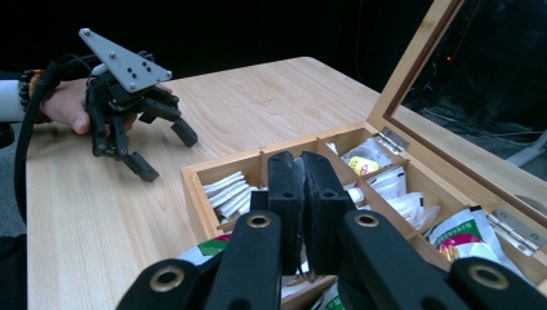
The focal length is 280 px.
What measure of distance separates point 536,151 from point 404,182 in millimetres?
1908

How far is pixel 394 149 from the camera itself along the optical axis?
314 mm

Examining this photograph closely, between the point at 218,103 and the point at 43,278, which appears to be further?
the point at 218,103

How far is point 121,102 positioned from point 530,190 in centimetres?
54.6

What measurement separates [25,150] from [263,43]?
1.207 metres

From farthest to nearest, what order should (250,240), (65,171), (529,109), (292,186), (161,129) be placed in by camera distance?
1. (529,109)
2. (161,129)
3. (65,171)
4. (292,186)
5. (250,240)

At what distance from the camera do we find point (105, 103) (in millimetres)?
319

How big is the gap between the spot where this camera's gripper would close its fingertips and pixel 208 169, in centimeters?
16.5

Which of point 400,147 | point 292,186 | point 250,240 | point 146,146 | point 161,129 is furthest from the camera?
point 161,129

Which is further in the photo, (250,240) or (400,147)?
(400,147)

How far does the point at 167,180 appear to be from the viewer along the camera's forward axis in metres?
0.349

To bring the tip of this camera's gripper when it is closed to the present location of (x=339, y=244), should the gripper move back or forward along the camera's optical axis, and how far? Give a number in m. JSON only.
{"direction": "back", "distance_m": 0.036}

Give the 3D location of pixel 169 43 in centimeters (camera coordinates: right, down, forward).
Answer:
(-40.3, -43.5, 108.9)

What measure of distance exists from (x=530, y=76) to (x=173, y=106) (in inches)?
76.87

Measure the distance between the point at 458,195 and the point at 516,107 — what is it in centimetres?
187.4

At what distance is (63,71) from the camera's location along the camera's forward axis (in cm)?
32.6

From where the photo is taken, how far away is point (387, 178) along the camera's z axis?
0.923 ft

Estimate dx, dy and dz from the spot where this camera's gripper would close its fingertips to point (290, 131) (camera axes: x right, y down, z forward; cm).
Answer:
(2.0, -4.5, 34.1)

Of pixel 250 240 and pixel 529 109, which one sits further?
pixel 529 109

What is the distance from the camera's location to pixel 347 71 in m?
1.684

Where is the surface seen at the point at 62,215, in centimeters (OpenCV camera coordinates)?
(-22.5, 6.4, 29.7)

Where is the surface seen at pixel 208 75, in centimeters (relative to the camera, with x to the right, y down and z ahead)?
(-13.6, -16.6, 58.9)

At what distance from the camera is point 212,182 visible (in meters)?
0.269

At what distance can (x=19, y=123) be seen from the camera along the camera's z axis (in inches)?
14.54

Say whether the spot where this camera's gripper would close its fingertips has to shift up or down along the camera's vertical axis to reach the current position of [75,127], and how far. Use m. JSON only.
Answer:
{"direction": "up", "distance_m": 0.037}

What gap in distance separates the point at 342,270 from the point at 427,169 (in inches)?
9.95

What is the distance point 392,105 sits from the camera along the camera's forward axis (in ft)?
1.071
